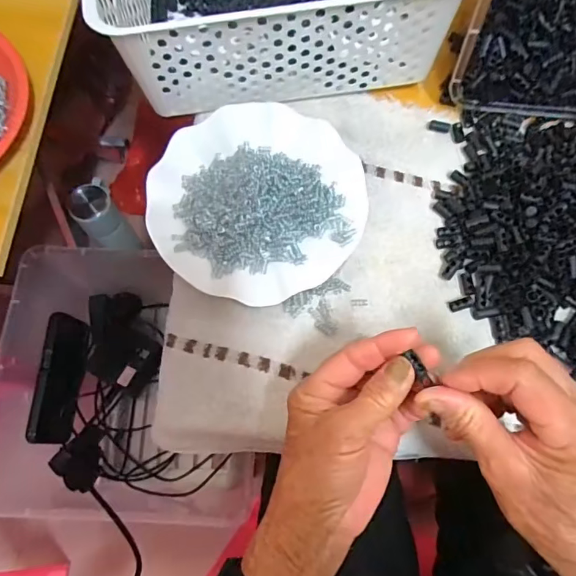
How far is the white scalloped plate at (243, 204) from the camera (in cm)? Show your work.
Edge pixels: (146, 204), (368, 204)
Real size across the line of sight ≈ 19.5 cm
Size in the image = 368 − 146 = 222 px
Focal length ≈ 460 px
Distance = focal length × real size / size in the image = 460 × 19.5 / 222 = 40.4 cm
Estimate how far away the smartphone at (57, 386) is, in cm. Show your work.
Edge pixels: (73, 316), (46, 444)
Real size across the line of sight ≈ 17.1 cm
Size in the image = √((73 − 46)² + (444 − 316)²) = 131 px
Distance = focal length × real size / size in the image = 460 × 17.1 / 131 = 60.0 cm
